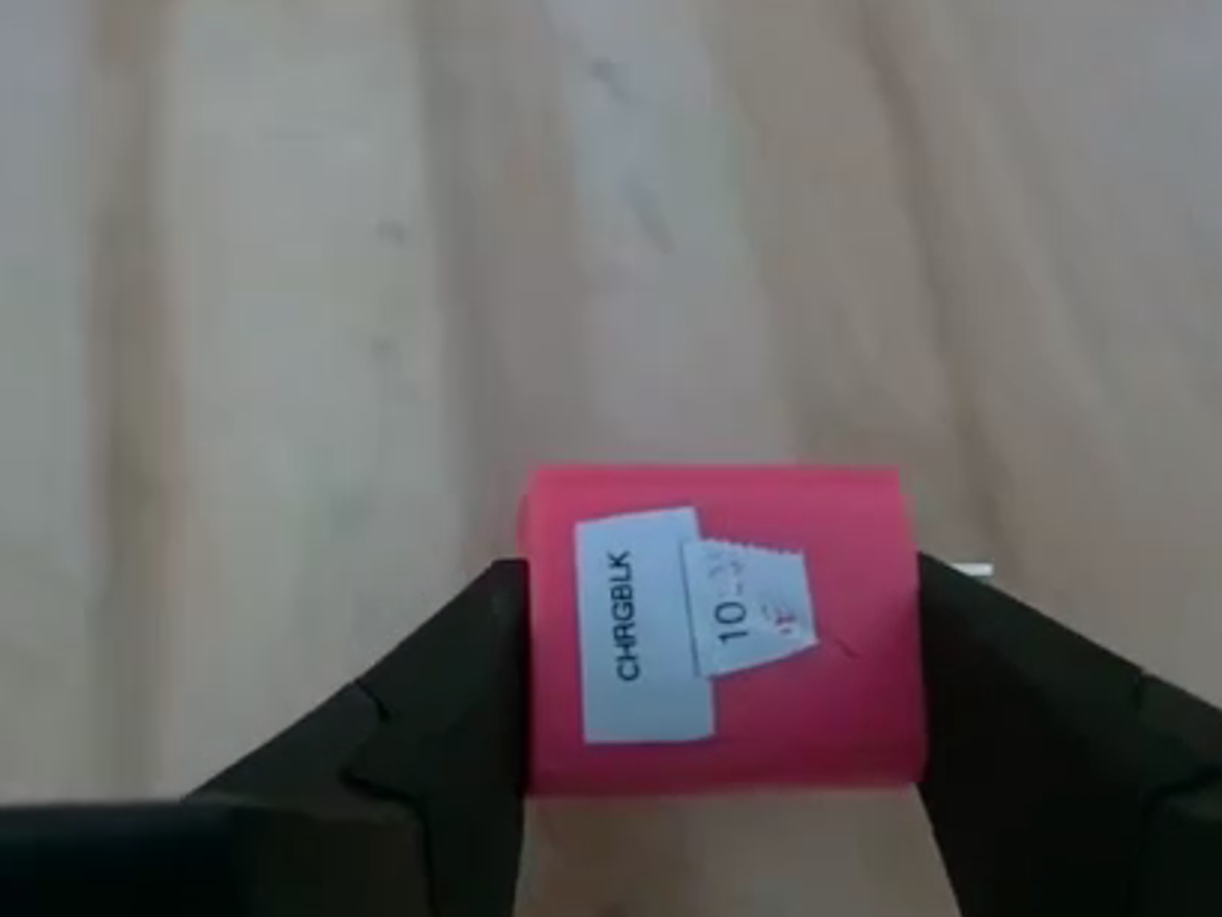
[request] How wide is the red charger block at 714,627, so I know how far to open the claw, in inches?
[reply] 1.5
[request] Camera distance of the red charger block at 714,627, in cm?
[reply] 9.1
